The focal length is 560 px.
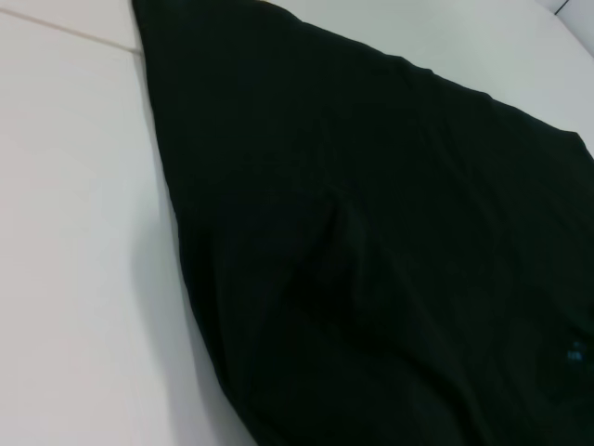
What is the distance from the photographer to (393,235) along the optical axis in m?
0.336

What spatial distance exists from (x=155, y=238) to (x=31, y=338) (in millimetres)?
69

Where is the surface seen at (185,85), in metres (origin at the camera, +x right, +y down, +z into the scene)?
(-0.060, -0.080, 0.322)

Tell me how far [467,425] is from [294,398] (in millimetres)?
92

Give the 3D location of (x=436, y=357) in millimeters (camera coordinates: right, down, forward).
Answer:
(73, 65, 284)

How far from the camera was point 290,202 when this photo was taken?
0.991 feet

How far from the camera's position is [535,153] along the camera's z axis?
54.8 centimetres

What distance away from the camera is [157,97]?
30.4 centimetres

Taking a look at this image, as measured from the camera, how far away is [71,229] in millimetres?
224

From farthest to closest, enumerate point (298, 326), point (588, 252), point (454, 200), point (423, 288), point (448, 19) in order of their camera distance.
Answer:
point (448, 19)
point (588, 252)
point (454, 200)
point (423, 288)
point (298, 326)

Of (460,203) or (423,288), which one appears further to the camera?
(460,203)

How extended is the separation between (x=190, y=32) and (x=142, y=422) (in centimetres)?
25.0

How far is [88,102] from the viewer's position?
27.5 cm

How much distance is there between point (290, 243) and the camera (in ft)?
0.914

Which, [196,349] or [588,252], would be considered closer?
[196,349]

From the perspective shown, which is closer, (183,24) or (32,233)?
(32,233)

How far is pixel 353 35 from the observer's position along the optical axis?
1.669ft

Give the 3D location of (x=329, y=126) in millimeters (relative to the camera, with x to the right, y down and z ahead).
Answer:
(26, -67, 377)

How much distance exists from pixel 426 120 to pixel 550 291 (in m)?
0.166

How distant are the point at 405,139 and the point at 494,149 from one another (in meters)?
0.120

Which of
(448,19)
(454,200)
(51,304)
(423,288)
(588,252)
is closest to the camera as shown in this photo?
(51,304)

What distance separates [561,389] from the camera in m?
0.326

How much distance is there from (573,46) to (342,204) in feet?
2.817
